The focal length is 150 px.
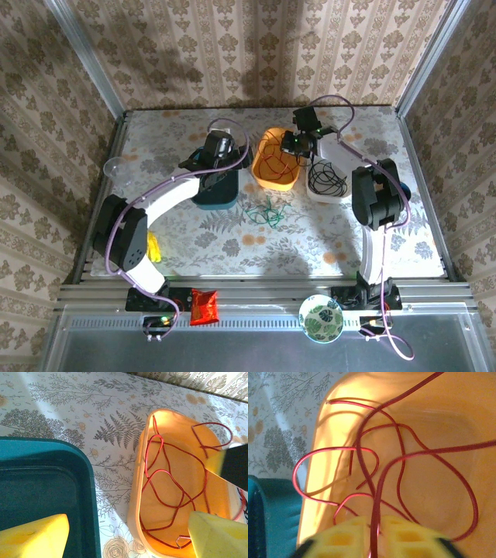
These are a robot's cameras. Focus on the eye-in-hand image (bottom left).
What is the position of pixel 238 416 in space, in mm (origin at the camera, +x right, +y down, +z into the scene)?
(370, -161, 489)

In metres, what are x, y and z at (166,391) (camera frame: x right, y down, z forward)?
(0.111, -0.200, 0.407)

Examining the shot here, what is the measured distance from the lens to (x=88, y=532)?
184 mm

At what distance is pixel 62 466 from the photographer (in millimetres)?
228

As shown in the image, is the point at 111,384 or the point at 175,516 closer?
the point at 175,516

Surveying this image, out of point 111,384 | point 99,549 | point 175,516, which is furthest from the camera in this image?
point 111,384

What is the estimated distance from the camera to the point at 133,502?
0.696ft

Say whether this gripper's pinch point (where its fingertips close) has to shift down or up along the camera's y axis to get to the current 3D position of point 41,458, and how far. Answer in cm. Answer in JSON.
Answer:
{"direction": "up", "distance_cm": 4.4}

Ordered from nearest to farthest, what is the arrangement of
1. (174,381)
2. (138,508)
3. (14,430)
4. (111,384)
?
(138,508), (14,430), (111,384), (174,381)

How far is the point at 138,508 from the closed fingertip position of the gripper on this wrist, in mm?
101

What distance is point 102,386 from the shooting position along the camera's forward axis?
337 millimetres

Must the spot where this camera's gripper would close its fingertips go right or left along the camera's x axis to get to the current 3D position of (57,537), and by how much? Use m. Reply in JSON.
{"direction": "left", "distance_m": 0.039}

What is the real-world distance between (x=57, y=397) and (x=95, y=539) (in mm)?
263

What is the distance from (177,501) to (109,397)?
259 millimetres

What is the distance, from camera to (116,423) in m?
0.310

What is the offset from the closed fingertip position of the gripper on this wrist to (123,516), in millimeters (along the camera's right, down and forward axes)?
(-5, 50, 150)

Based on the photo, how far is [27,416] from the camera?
252 millimetres

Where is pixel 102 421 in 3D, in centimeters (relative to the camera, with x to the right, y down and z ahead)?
(-4.6, -8.6, 30.0)

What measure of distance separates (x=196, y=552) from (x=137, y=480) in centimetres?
13.8

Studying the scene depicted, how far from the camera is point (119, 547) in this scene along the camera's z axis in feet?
0.739

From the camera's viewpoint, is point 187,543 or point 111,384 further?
point 111,384

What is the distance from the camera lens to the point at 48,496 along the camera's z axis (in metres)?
0.214

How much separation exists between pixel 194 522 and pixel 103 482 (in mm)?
185

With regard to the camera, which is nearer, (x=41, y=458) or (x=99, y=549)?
(x=99, y=549)

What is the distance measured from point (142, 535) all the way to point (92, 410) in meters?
0.246

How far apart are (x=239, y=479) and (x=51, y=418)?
294 mm

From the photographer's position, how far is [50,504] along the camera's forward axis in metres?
0.211
